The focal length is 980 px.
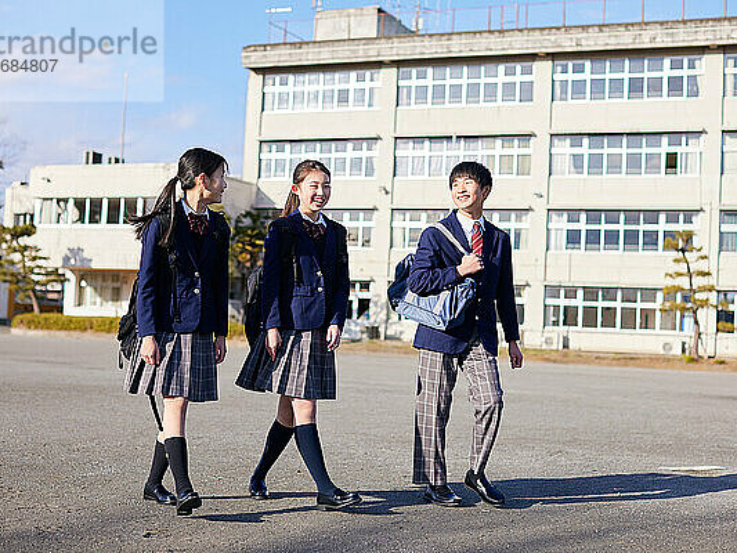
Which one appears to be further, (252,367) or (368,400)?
(368,400)

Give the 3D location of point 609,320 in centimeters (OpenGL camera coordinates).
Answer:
(979, -177, -3985)

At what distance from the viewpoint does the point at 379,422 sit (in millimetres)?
9789

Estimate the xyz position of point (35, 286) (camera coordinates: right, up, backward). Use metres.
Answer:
(-15.80, -0.49, -46.50)

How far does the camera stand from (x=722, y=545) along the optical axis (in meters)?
4.56

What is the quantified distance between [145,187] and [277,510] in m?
40.7

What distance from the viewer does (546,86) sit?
4111 cm

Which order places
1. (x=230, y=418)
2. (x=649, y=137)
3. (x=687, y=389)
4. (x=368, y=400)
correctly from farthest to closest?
(x=649, y=137)
(x=687, y=389)
(x=368, y=400)
(x=230, y=418)

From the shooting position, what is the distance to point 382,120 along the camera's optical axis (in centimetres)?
4372

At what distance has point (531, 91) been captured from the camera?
41.5 metres

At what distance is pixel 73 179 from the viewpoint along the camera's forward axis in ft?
151

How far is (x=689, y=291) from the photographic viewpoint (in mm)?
35038

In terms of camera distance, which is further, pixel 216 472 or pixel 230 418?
pixel 230 418

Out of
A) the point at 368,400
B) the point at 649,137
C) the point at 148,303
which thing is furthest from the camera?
the point at 649,137

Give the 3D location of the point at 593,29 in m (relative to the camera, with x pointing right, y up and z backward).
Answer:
(9.19, 10.07, -39.95)

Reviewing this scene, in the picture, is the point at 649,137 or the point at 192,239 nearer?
the point at 192,239

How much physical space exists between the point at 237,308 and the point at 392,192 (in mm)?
9460

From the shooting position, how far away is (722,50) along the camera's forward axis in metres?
39.0

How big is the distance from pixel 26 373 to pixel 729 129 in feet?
103

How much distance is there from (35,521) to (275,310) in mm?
1589

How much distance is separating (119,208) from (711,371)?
2781 cm

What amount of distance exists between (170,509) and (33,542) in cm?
91

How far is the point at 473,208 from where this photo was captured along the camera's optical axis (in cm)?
566
